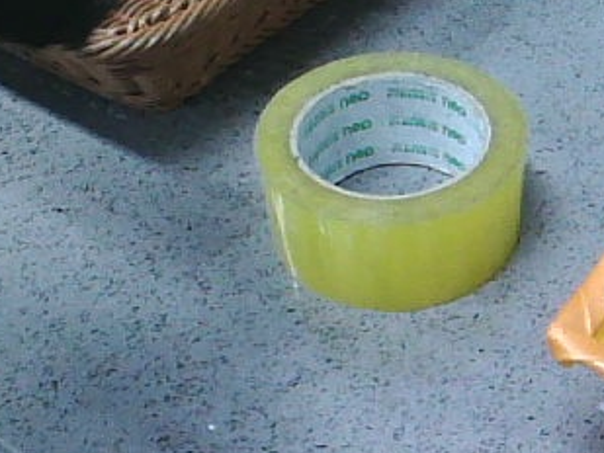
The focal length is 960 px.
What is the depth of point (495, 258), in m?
0.399
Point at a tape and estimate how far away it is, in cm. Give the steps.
Location: (417, 248)
Edges: (262, 181), (522, 181)
Size in the image = 522 - 262 = 260 px
Real size ~ 10.2 cm
Depth = focal length * real size / size in the image = 960 * 10.2 / 260 = 37.7 cm
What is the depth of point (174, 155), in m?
0.459
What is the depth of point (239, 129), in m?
0.470
